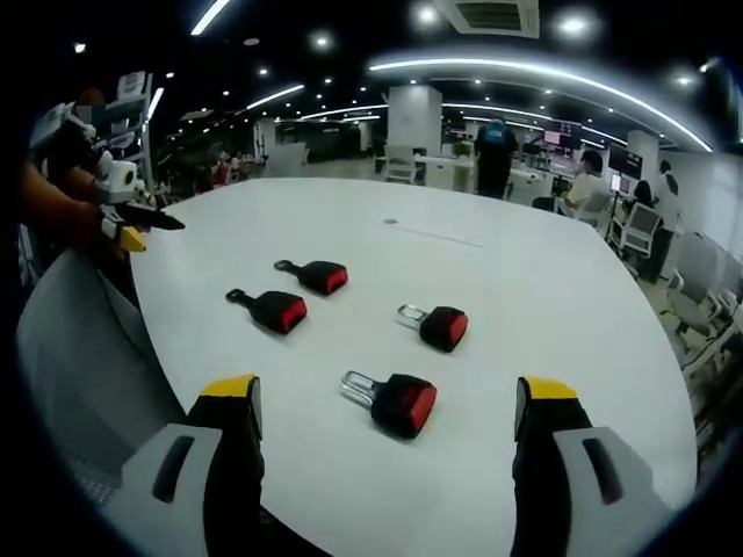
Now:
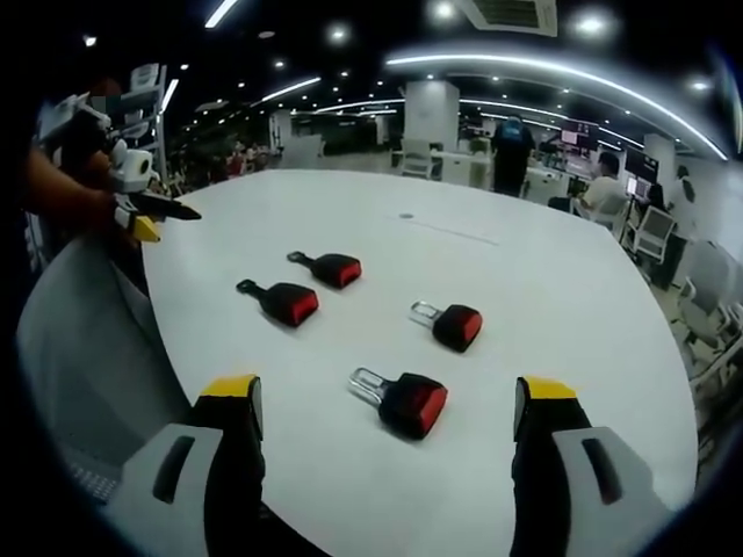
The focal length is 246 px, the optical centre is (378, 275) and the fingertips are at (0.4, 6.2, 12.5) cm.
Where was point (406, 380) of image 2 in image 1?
[396, 380]
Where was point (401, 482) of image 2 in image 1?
[396, 480]
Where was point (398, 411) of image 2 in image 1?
[390, 411]
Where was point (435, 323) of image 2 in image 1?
[422, 325]
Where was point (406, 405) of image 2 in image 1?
[397, 405]
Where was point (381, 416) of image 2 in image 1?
[373, 416]
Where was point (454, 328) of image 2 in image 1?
[440, 330]
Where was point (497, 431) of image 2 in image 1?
[490, 429]
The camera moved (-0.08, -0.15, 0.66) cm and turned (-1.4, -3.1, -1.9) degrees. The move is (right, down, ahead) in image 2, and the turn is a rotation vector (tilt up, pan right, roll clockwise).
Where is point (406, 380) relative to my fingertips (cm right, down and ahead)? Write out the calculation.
In image 1: (396, 380)
Lens distortion: small
Without the rotation = (396, 380) rotated by (1.4, 3.1, 1.9) degrees = (406, 374)
Shift in y = 374 − 380 = -6 px, too small to triangulate
Estimated depth ≈ 20.4 cm
Right of the camera ≈ 2.5 cm
Down from the camera ≈ 9.3 cm
Offset = (right, down, depth) − fingertips = (2.5, 9.3, 20.4) − (0.4, 6.2, 12.5) = (2.1, 3.1, 7.9) cm
Would the fingertips close on that exact spot? no
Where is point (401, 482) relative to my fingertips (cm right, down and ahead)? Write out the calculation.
In image 1: (396, 480)
Lens distortion: too large to triangulate
Estimated depth ≈ 14.1 cm
Right of the camera ≈ 1.7 cm
Down from the camera ≈ 16.2 cm
Offset = (right, down, depth) − fingertips = (1.7, 16.2, 14.1) − (0.4, 6.2, 12.5) = (1.3, 10.0, 1.6) cm
Would the fingertips close on that exact spot? no
